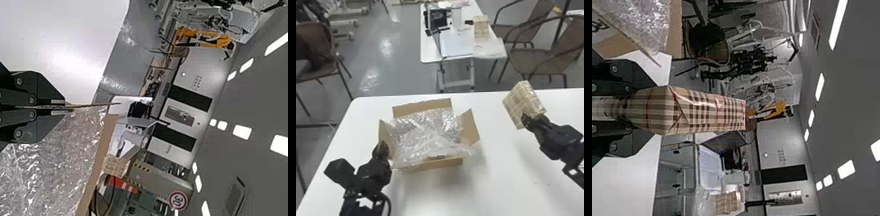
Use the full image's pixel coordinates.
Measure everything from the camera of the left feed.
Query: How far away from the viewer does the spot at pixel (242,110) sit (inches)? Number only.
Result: 227.3
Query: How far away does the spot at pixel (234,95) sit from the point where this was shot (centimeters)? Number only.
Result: 745.2
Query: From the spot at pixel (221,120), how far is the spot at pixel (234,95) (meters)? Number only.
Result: 1.134
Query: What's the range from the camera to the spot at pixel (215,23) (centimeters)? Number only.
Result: 357.5
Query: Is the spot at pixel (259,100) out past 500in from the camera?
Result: no
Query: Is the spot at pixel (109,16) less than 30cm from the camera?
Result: no
